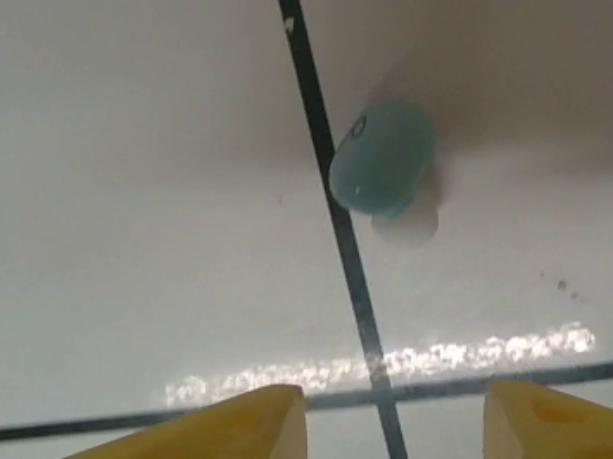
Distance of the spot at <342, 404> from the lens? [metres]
From where the picture was taken, the spot at <342, 404> is about 0.148m away.

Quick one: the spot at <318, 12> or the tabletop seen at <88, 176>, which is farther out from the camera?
Given the tabletop seen at <88, 176> and the spot at <318, 12>, the farther one from the lens is the tabletop seen at <88, 176>.

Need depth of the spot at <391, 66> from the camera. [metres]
Relative to the camera, the spot at <391, 66> sits at a depth of 0.120m.

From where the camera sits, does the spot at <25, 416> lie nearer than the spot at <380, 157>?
no

